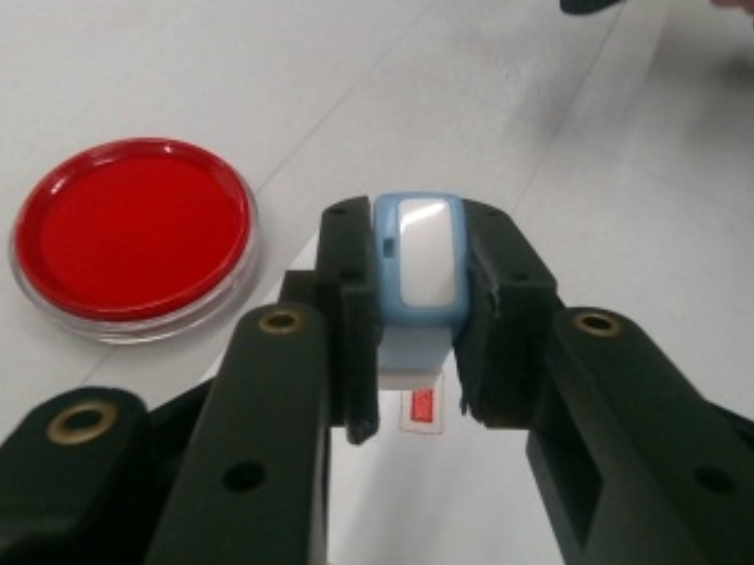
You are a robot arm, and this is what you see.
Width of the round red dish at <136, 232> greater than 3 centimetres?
yes

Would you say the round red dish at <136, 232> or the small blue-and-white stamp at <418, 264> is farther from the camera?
the round red dish

